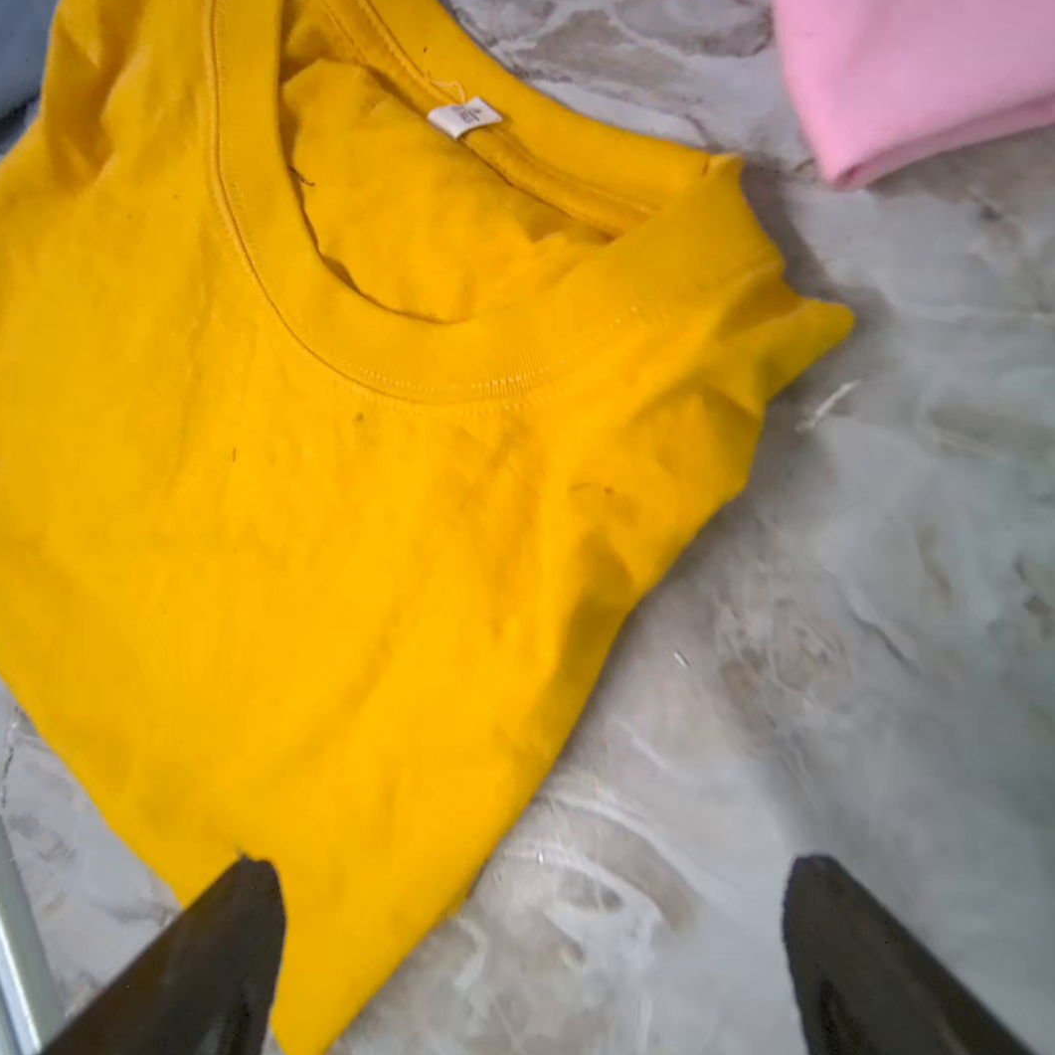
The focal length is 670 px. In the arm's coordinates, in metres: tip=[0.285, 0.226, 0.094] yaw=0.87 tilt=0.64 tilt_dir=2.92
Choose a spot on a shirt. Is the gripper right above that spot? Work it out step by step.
Shirt: pixel (355, 380)
Where the gripper would land: (642, 758)
Offset right in the picture ~ -0.074 m
Offset up in the picture ~ 0.092 m
Picture right, in the arm's axes = (cos(yaw), sin(yaw)) = (cos(0.87), sin(0.87)) = (0.645, 0.764)
Picture up, in the arm's axes = (-sin(yaw), cos(yaw)) = (-0.764, 0.645)
Move = offset right * picture right + offset up * picture up = -0.074 * (0.645, 0.764) + 0.092 * (-0.764, 0.645) = (-0.118, 0.003) m
Goal = tip + move = (0.285, 0.226) + (-0.118, 0.003) = (0.167, 0.229) m
Length of the move = sqrt((-0.118)**2 + 0.003**2) = 0.118 m
Lined up (within 0.02 m)? 0.118 >= 0.02, so no
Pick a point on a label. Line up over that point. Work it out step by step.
Label: pixel (454, 119)
Where the gripper would land: (642, 758)
Offset right in the picture ~ -0.046 m
Offset up in the picture ~ 0.159 m
Picture right, in the arm's axes = (cos(yaw), sin(yaw)) = (cos(0.87), sin(0.87)) = (0.645, 0.764)
Picture up, in the arm's axes = (-sin(yaw), cos(yaw)) = (-0.764, 0.645)
Move = offset right * picture right + offset up * picture up = -0.046 * (0.645, 0.764) + 0.159 * (-0.764, 0.645) = (-0.151, 0.067) m
Goal = tip + move = (0.285, 0.226) + (-0.151, 0.067) = (0.134, 0.293) m
Length of the move = sqrt((-0.151)**2 + 0.067**2) = 0.165 m
Already lined up (within 0.02 m)? 0.165 >= 0.02, so no
